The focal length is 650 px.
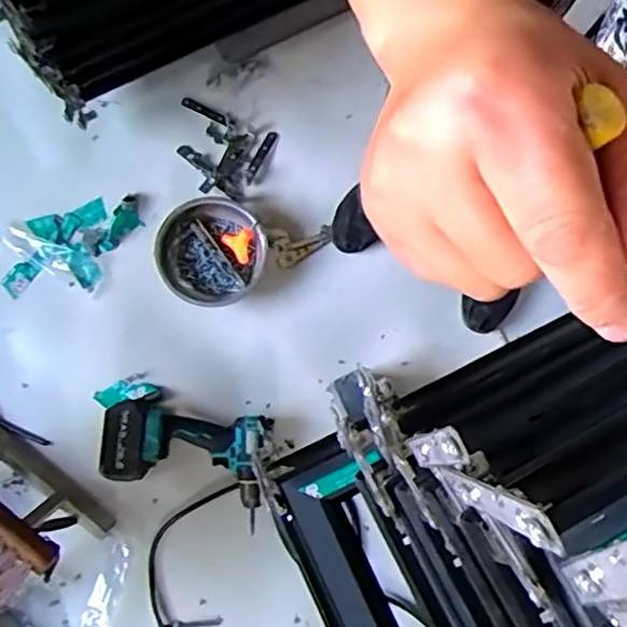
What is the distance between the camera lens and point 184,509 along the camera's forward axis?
105.5cm

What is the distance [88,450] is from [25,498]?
4.99 inches

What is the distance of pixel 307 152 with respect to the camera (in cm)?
119.0

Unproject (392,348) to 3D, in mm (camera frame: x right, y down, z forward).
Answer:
(137, 61, 1125)

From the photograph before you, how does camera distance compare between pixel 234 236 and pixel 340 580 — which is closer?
pixel 340 580

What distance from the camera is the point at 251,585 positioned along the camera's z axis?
103.8cm

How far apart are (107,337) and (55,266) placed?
15.0 cm

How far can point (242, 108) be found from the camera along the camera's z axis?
1.193 metres

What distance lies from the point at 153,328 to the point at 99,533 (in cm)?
34.0

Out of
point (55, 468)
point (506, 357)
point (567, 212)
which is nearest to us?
point (567, 212)

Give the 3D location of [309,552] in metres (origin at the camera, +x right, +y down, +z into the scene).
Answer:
(-0.005, 0.299, 0.815)

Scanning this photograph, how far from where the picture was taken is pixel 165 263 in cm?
110.6

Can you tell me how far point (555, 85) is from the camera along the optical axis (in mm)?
169

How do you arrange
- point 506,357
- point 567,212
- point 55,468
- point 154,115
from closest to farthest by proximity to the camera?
point 567,212
point 506,357
point 55,468
point 154,115

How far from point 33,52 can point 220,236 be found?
0.415 m

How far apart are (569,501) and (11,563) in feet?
2.298

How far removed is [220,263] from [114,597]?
0.561 metres

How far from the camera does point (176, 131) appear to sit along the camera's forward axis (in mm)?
1166

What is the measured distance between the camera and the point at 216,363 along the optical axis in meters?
1.104

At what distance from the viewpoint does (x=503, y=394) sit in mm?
630

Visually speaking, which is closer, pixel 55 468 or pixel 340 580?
pixel 340 580

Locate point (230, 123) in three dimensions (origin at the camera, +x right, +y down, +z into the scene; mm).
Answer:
(-151, -344, 1179)

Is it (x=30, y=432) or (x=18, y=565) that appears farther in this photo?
(x=30, y=432)
